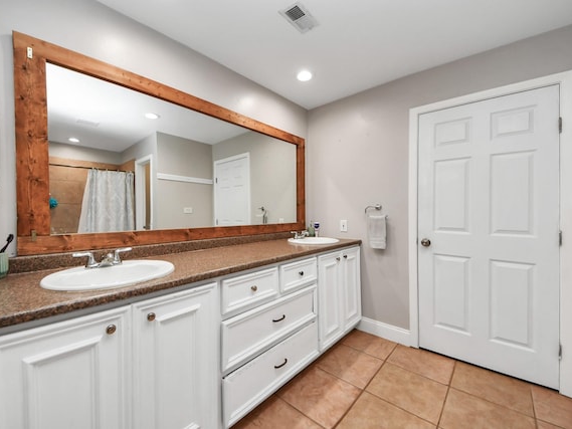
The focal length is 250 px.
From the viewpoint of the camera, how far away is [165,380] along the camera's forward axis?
102 centimetres

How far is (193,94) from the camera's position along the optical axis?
1.79m

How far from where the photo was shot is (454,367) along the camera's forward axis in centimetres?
192

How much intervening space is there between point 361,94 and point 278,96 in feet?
2.59

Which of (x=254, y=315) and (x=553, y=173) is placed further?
(x=553, y=173)

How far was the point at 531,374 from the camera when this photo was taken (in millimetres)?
1745

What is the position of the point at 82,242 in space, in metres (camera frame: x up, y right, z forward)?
(-0.15, -1.08, 1.30)

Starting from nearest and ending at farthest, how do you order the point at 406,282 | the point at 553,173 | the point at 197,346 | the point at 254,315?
the point at 197,346 → the point at 254,315 → the point at 553,173 → the point at 406,282

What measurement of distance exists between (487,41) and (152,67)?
7.34ft

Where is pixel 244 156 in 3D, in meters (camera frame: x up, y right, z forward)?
(0.51, -0.36, 2.18)

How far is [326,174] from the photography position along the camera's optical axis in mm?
2681

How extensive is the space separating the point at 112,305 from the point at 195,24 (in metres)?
1.66

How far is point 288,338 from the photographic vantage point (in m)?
1.59

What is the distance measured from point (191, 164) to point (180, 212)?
37 cm

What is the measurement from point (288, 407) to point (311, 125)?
2.52 m

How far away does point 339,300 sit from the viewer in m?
2.11

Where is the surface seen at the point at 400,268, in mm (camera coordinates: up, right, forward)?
(-472, 990, 2241)

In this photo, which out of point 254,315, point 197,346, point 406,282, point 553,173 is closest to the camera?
point 197,346

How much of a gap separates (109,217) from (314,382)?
168 cm

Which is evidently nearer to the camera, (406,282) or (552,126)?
(552,126)

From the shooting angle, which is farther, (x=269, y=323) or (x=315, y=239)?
(x=315, y=239)

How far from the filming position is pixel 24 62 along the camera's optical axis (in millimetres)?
1128

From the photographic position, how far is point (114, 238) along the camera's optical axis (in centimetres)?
141
